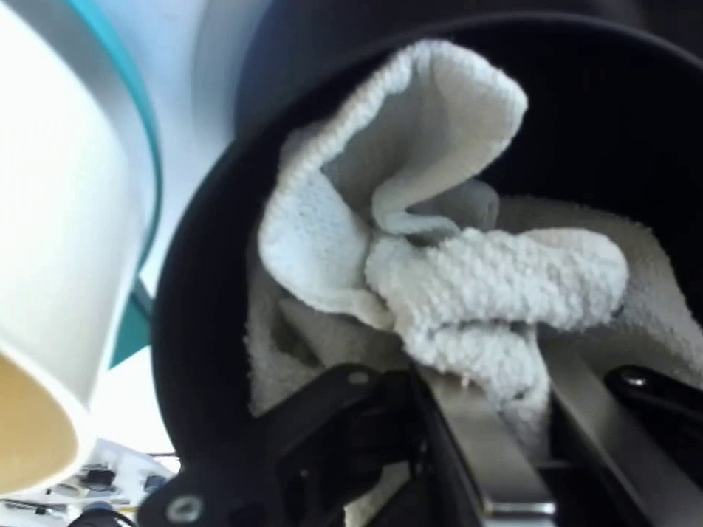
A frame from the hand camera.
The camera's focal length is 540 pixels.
1. distance camera the point at (x=40, y=212)
Reply in plain English.
98 mm.
2. Does the cream pot @ (x=11, y=182) lie beyond 50 mm of the camera? (Y/N)
Y
3. How far away does the point at (x=45, y=455) sit from the point where this was shot? Reply in plain English.
Depth: 121 mm.
4. how much deeper in the frame is the point at (x=187, y=166) than the point at (x=45, y=222)
Reply in plain English.
About 69 mm.
5. depth from camera for the point at (x=41, y=202)
Reply in plain English.
Maybe 99 mm.
6. does the point at (x=221, y=119) sit closer to the lens than the point at (x=117, y=171) does
(Y/N)
N
